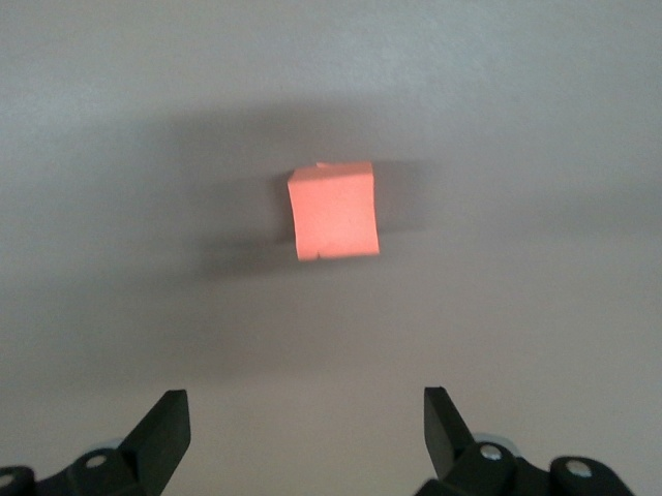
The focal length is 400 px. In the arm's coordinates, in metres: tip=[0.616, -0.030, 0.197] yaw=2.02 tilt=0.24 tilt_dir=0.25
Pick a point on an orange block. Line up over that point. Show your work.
Orange block: at (332, 195)
Spot straight below the gripper: (327, 257)
Offset right in the picture ≈ 0.004 m
Offset up in the picture ≈ 0.048 m
Picture right, in the arm's axes = (cos(yaw), sin(yaw)) = (cos(2.02), sin(2.02)) = (-0.434, 0.901)
Picture up, in the arm's axes = (-sin(yaw), cos(yaw)) = (-0.901, -0.434)
Move = offset right · picture right + offset up · picture up = 0.004 · (-0.434, 0.901) + 0.048 · (-0.901, -0.434) = (-0.045, -0.017) m
New position = tip + move = (0.616, -0.030) + (-0.045, -0.017) = (0.571, -0.047) m
Length of the move = √((-0.045)² + (-0.017)²) = 0.048 m
Lined up before moving (within 0.02 m)? 0.048 ≥ 0.02, so no
